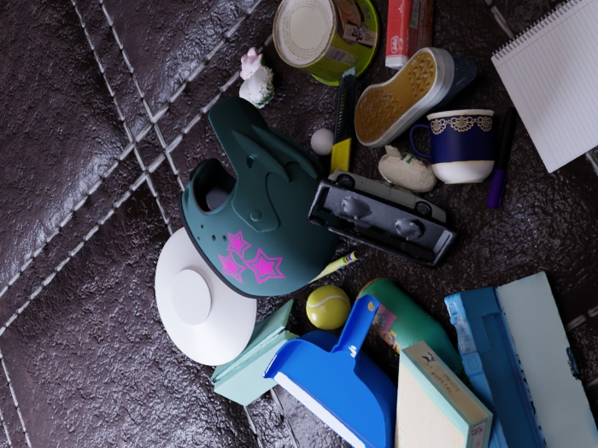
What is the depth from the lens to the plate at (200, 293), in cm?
124.5
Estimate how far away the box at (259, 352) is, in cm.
124.9
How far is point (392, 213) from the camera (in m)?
1.016
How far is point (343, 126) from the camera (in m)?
1.137
